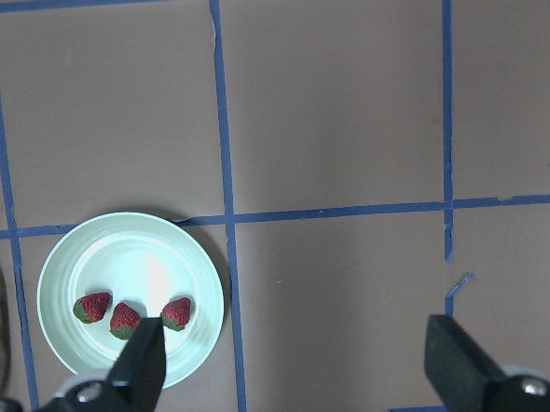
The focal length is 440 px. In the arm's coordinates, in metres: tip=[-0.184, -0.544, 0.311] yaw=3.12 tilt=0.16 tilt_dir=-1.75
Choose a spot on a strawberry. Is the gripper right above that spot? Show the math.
Strawberry: at (90, 307)
Where the gripper would land: (273, 243)
Offset right in the image ≈ -0.191 m
Offset up in the image ≈ -0.061 m
Image right, in the arm's axes = (cos(yaw), sin(yaw)) = (cos(3.12), sin(3.12)) = (-1.000, 0.022)
Image up, in the arm's axes = (-sin(yaw), cos(yaw)) = (-0.022, -1.000)
Move = offset right × image right + offset up × image up = -0.191 × (-1.000, 0.022) + (-0.061) × (-0.022, -1.000) = (0.192, 0.057) m
New position = tip + move = (-0.184, -0.544) + (0.192, 0.057) = (0.008, -0.487) m
Distance to move = √(0.192² + 0.057²) = 0.200 m
Lined up (within 0.02 m)? 0.200 ≥ 0.02, so no
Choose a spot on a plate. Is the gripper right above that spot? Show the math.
Plate: at (138, 256)
Where the gripper would land: (273, 243)
Offset right in the image ≈ -0.146 m
Offset up in the image ≈ -0.012 m
Image right, in the arm's axes = (cos(yaw), sin(yaw)) = (cos(3.12), sin(3.12)) = (-1.000, 0.022)
Image up, in the arm's axes = (-sin(yaw), cos(yaw)) = (-0.022, -1.000)
Move = offset right × image right + offset up × image up = -0.146 × (-1.000, 0.022) + (-0.012) × (-0.022, -1.000) = (0.146, 0.009) m
New position = tip + move = (-0.184, -0.544) + (0.146, 0.009) = (-0.038, -0.535) m
Distance to move = √(0.146² + 0.009²) = 0.146 m
Lined up (within 0.02 m)? 0.146 ≥ 0.02, so no
